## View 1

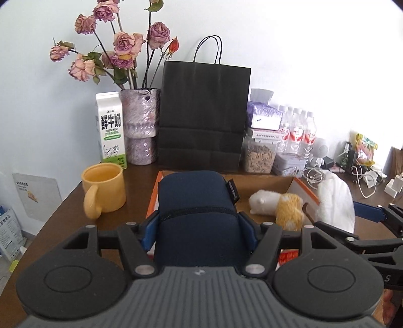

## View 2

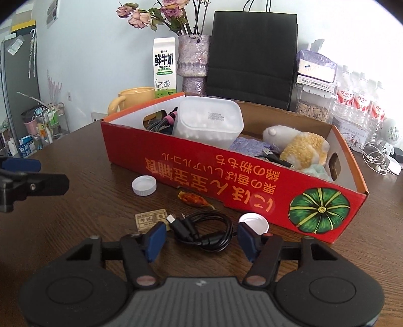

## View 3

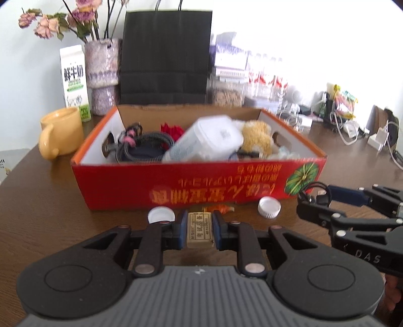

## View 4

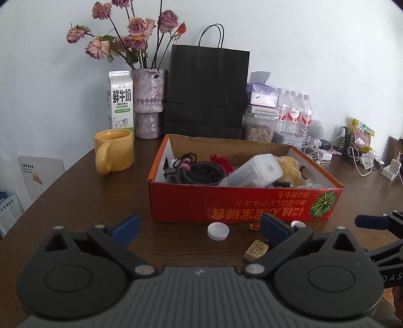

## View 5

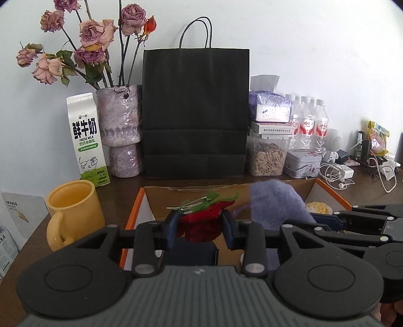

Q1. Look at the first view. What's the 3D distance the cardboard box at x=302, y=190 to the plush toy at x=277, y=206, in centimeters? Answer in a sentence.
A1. From the cardboard box at x=302, y=190 to the plush toy at x=277, y=206 it is 8 cm.

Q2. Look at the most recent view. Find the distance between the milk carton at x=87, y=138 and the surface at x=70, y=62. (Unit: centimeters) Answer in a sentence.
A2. The surface at x=70, y=62 lies at a distance from the milk carton at x=87, y=138 of about 21 cm.

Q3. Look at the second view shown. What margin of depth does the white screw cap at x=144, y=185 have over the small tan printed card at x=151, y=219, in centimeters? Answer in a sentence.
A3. Along the optical axis, the white screw cap at x=144, y=185 is offset behind the small tan printed card at x=151, y=219 by 4 cm.

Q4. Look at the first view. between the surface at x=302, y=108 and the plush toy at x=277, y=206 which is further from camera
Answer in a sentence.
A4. Seen from the camera, of the surface at x=302, y=108 and the plush toy at x=277, y=206 the further one is the surface at x=302, y=108.

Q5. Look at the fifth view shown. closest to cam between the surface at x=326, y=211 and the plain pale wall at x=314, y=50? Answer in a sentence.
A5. When the surface at x=326, y=211 and the plain pale wall at x=314, y=50 are compared by distance to the camera, the closer is the surface at x=326, y=211.

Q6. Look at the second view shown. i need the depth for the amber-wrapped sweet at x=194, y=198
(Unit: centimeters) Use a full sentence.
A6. The camera's distance to the amber-wrapped sweet at x=194, y=198 comes out to 19 cm.

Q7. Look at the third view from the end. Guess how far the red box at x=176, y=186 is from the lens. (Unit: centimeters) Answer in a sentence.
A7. Seen from the camera, the red box at x=176, y=186 lies at a depth of 20 cm.

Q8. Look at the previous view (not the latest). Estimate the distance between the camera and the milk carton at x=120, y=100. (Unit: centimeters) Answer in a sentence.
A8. The milk carton at x=120, y=100 is at a depth of 50 cm.

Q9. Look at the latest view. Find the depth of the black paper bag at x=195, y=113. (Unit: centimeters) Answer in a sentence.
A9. The black paper bag at x=195, y=113 is at a depth of 43 cm.

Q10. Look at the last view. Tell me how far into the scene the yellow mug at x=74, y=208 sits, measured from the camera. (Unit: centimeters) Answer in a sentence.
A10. The yellow mug at x=74, y=208 is at a depth of 23 cm.

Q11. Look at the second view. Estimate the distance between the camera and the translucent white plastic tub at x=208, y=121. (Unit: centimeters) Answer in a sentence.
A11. The estimated depth of the translucent white plastic tub at x=208, y=121 from the camera is 17 cm.

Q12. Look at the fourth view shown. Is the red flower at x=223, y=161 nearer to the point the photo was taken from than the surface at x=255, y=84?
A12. yes

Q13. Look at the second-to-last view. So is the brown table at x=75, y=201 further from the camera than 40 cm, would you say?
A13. no

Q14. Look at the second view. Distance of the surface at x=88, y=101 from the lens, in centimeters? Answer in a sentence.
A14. The estimated depth of the surface at x=88, y=101 from the camera is 107 cm.

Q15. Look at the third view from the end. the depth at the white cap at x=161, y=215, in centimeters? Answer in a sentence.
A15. Relative to the camera, the white cap at x=161, y=215 sits at a depth of 20 cm.

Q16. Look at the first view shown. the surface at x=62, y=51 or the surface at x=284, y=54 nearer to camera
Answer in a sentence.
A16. Of the surface at x=284, y=54 and the surface at x=62, y=51, the one nearer the lens is the surface at x=62, y=51.

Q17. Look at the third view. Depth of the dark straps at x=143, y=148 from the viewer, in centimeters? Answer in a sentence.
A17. In camera coordinates, the dark straps at x=143, y=148 have a depth of 28 cm.

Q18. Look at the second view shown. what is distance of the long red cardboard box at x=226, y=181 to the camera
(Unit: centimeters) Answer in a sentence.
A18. From the lens, the long red cardboard box at x=226, y=181 is about 18 cm away.

